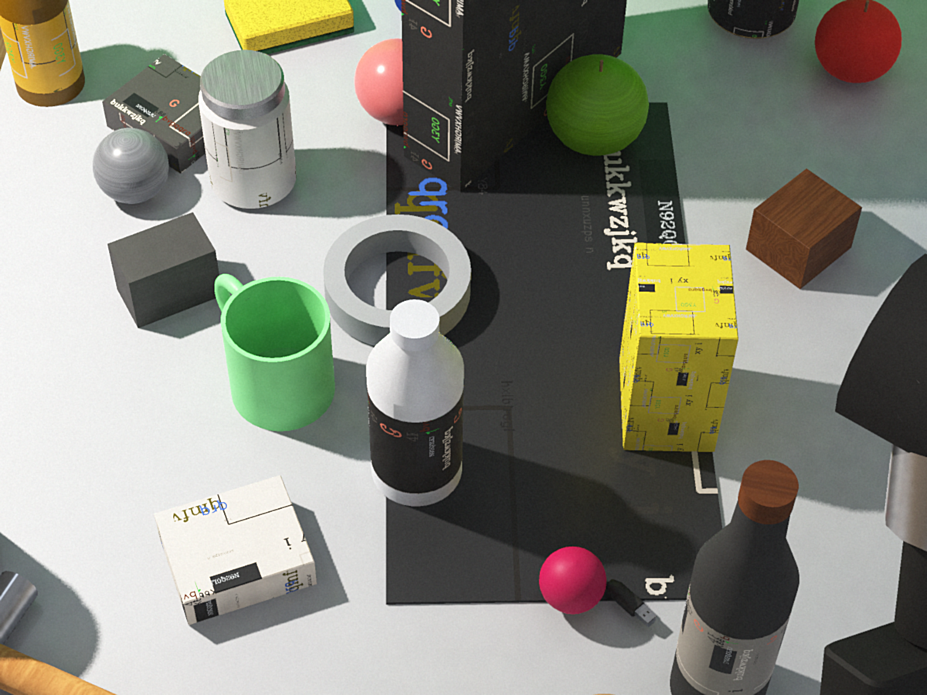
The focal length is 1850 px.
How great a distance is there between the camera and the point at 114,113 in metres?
1.43

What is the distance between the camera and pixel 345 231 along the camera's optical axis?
4.438ft

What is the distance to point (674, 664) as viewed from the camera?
1137mm

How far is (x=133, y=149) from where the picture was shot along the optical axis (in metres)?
1.36

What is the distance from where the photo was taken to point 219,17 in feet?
5.02

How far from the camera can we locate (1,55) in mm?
2567

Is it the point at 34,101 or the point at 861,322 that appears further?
the point at 34,101

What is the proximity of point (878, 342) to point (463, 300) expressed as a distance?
56.4 cm

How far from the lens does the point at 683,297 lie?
1185 millimetres

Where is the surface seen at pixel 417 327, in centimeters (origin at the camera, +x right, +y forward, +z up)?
(-2.8, 112.2, 1.2)

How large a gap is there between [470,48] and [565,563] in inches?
14.89

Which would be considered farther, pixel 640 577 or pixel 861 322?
pixel 861 322

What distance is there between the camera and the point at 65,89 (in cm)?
145.6

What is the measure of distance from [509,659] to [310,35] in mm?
582

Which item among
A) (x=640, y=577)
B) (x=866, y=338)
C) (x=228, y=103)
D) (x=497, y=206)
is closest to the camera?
(x=866, y=338)

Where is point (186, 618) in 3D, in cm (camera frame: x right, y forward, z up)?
(-17.7, 117.8, -17.3)

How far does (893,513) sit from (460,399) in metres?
0.40
